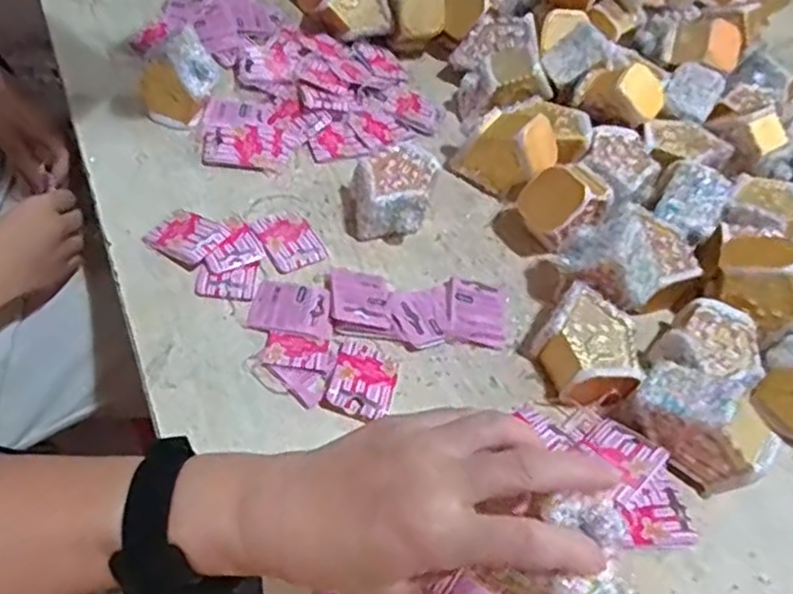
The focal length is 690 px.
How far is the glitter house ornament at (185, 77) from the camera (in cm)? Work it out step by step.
Edge pixels: (145, 112), (215, 61)
Physical size ≈ 7.8 cm
Size in the image = √((215 - 145)² + (112 - 61)²) = 87 px
Distance = focal length · physical size / size in the image = 690 · 7.8 / 87 = 61.9 cm
